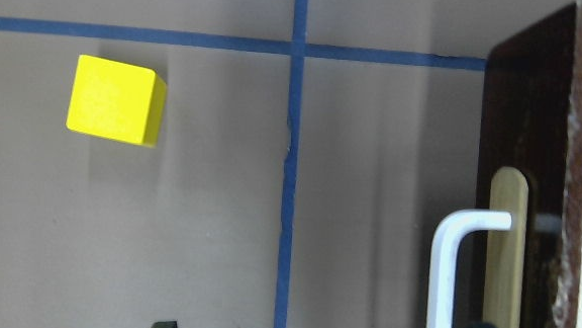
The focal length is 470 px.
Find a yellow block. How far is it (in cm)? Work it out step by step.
Pixel: (116, 97)
Endpoints: (72, 91), (162, 111)
Apparent size = √((162 − 72)² + (111 − 91)²) = 92 px
Real size ≈ 6.2 cm
Distance from the camera = focal length × real size / apparent size = 470 × 6.2 / 92 = 31.7 cm
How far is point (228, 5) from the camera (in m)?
0.363
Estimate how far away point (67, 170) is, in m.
0.364
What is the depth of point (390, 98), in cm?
37.3
